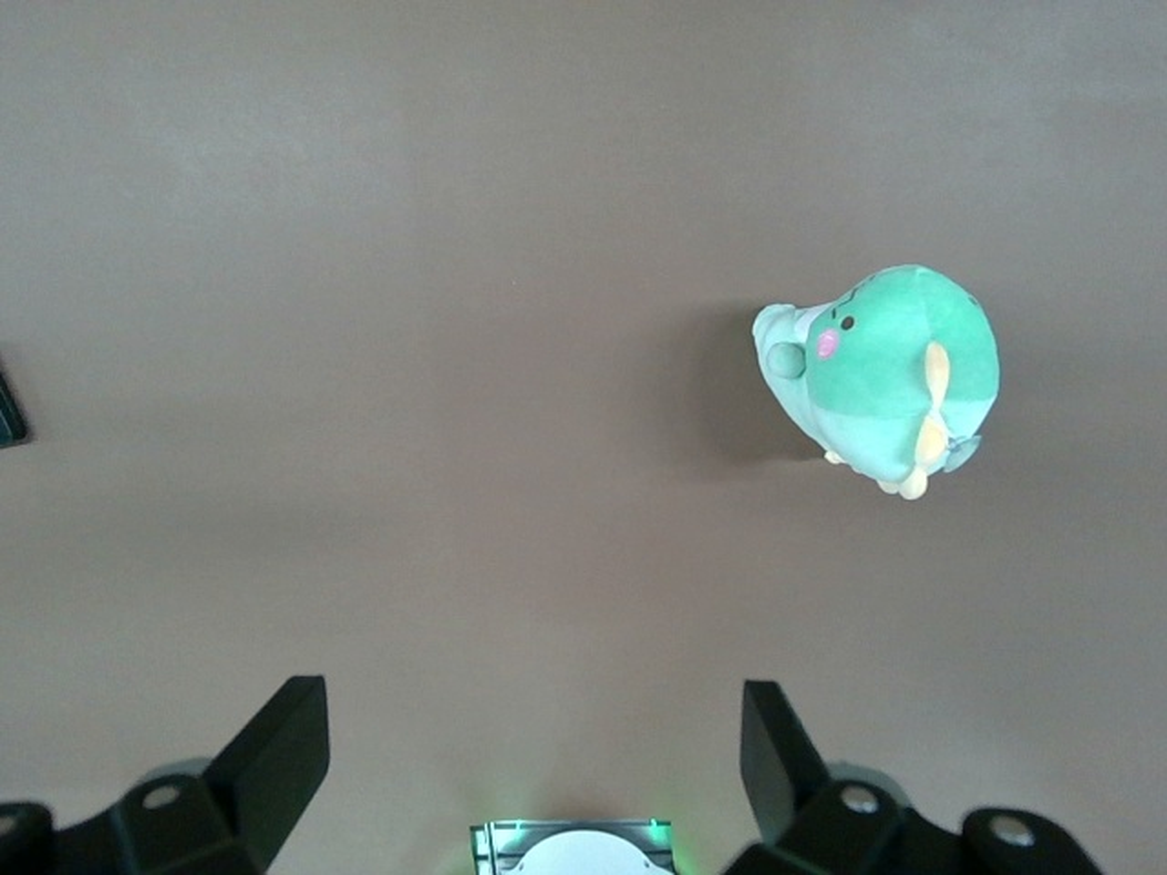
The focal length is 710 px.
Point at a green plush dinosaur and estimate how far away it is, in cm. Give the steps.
Position in the image: (885, 372)
Endpoints: (856, 286), (922, 495)
Apparent size = sqrt((922 - 856)^2 + (495 - 286)^2) = 219 px
True size: about 12.8 cm
Distance from the camera = focal length * true size / apparent size = 710 * 12.8 / 219 = 41.5 cm
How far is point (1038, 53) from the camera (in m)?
0.489
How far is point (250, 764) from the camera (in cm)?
11.6
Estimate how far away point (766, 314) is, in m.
0.533
